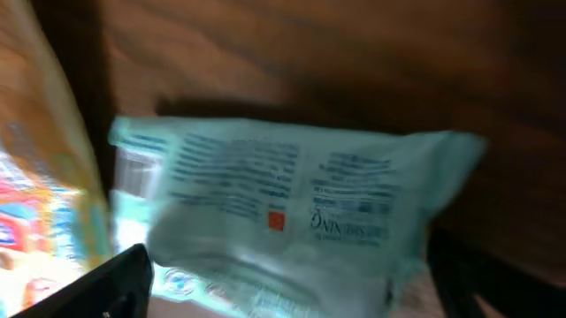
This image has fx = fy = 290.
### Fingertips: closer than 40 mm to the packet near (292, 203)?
yep

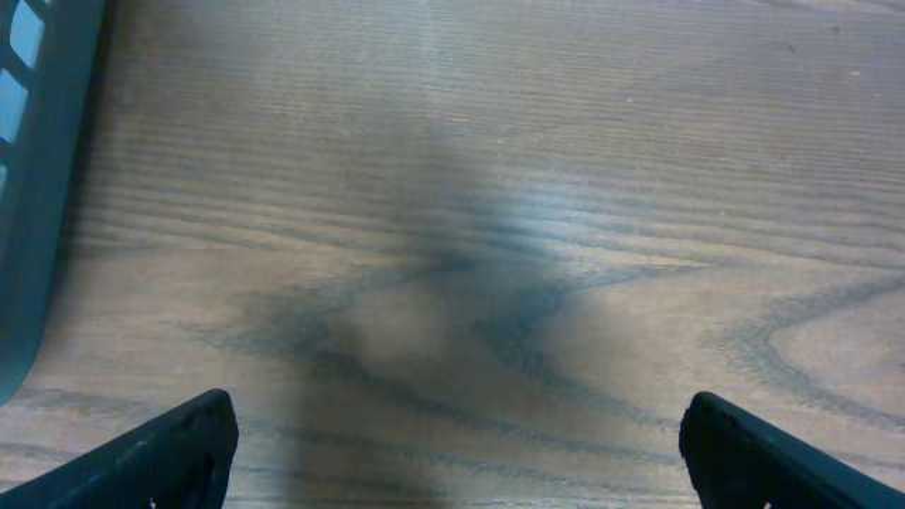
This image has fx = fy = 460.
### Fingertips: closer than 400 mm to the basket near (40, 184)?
yep

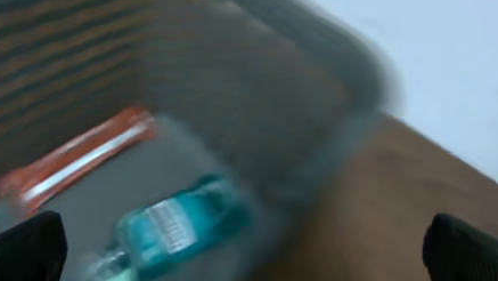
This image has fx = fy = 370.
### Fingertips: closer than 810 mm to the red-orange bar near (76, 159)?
yep

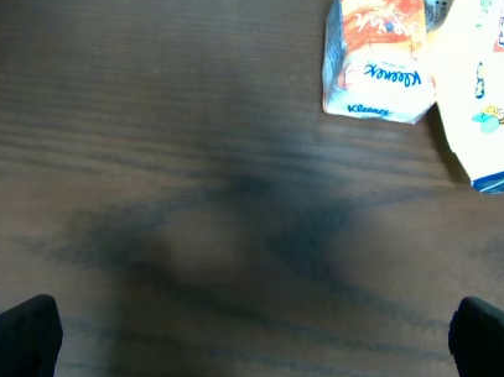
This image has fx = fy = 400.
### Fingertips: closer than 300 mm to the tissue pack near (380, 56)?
yep

